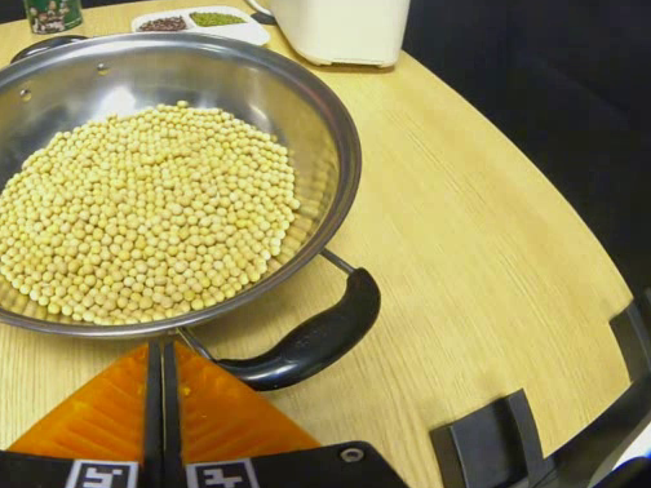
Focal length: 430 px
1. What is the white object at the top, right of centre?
A white container, only partly in view
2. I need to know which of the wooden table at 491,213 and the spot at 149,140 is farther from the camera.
wooden table at 491,213
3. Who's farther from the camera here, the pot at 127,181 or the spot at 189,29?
spot at 189,29
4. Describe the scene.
A wide metal pan full of pale yellow beans sits on a light wooden table with a curved edge. Behind it are a white divided tray holding dark and green beans, a green can and a white container. Orange gripper fingers show at the bottom, and the background is dark.
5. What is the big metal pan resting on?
The big metal pan is resting on a light wooden table.
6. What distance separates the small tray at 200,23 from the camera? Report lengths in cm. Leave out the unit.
41.5
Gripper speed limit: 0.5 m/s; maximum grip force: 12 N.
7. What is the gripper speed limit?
The gripper speed limit is 0.5 m/s.
